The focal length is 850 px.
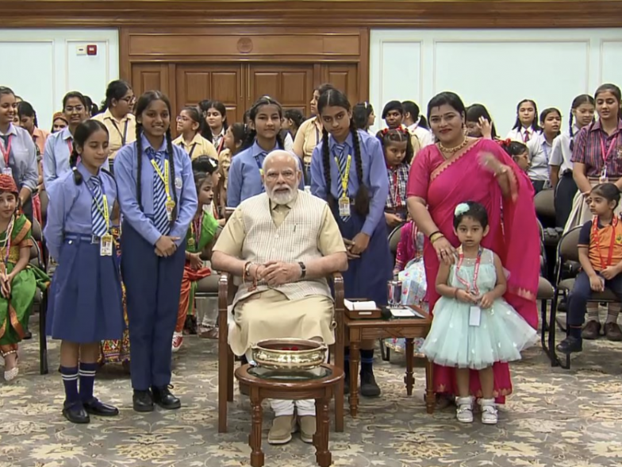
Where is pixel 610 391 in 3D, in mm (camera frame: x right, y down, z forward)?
(1622, 854, 4679)

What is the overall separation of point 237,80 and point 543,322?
6556 mm

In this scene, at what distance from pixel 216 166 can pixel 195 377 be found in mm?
1866

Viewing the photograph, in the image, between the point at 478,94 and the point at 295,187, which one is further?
the point at 478,94

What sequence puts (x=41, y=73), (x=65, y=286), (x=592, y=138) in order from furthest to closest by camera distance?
1. (x=41, y=73)
2. (x=592, y=138)
3. (x=65, y=286)

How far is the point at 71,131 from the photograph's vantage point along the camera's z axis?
605cm

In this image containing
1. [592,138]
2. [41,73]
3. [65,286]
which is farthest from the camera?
[41,73]

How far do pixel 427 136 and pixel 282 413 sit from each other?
5.01 metres

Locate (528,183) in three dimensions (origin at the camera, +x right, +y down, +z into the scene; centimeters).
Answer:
(104, -24, 411)

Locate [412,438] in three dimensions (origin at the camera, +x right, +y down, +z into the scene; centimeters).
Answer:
(45, 92, 383)

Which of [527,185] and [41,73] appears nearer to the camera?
[527,185]

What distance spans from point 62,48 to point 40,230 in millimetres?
5387

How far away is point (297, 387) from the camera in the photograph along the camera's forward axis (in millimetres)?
3282

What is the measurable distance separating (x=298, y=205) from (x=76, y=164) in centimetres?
109

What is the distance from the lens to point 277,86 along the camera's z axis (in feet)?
36.6

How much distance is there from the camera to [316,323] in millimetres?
3794

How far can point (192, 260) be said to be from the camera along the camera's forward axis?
5.39 m

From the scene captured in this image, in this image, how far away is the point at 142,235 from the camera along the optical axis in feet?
13.1

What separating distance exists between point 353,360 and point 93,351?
4.11ft

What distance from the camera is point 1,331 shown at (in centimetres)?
476

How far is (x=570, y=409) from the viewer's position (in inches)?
170

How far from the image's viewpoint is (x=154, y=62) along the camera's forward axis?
10.9m

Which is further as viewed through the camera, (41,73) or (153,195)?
(41,73)
